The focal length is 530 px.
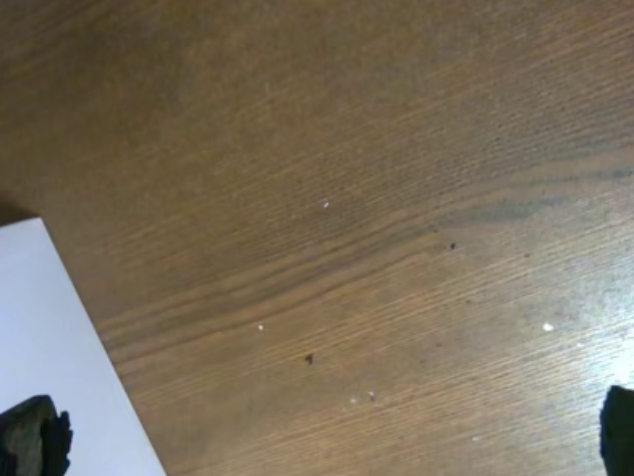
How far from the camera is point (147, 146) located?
0.274 meters

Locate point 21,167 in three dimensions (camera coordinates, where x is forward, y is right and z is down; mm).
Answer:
(282, -161, -38)

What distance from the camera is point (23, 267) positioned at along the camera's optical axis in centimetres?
25.8

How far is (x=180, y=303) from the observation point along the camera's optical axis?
0.289 meters

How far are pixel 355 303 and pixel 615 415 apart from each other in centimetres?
19.2

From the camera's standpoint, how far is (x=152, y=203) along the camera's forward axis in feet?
0.916

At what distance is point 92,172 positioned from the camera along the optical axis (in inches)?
10.99

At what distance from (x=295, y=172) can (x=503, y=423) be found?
0.176 meters

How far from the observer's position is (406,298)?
0.277 meters

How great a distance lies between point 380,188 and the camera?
0.266 meters

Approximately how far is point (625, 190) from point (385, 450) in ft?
0.609

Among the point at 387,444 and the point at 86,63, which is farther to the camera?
the point at 387,444

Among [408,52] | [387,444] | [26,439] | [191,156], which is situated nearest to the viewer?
[26,439]

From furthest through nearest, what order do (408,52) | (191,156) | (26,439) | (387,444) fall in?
(387,444), (191,156), (408,52), (26,439)

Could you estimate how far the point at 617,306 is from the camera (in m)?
0.267

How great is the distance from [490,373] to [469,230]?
7.8 cm

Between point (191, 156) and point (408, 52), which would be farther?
point (191, 156)

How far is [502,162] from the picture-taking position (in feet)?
0.847

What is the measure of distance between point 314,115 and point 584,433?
221 millimetres

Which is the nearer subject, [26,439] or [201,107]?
[26,439]

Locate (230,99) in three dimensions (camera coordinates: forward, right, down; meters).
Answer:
(0.265, -0.044, -0.070)

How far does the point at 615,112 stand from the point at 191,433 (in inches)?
11.08

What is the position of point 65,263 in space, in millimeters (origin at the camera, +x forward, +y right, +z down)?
(290, -140, 14)
